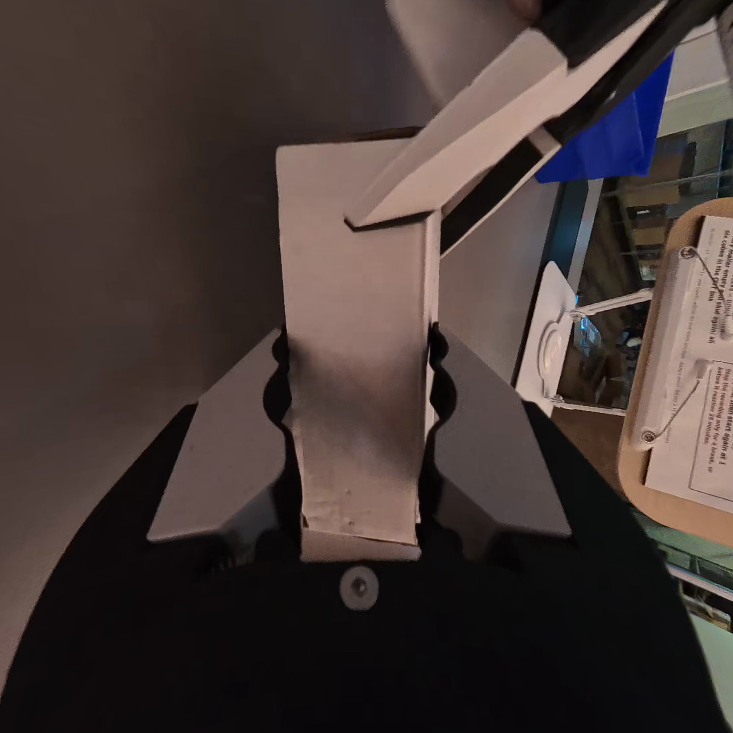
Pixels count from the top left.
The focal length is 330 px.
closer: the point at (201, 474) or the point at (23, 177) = the point at (201, 474)
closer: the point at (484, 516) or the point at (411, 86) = the point at (484, 516)
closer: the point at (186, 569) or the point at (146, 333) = the point at (186, 569)
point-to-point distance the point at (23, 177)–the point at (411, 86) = 23.2 cm
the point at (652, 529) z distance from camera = 482.8 cm
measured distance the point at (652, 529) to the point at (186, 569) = 667.9 cm
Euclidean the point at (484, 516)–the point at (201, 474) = 5.9 cm
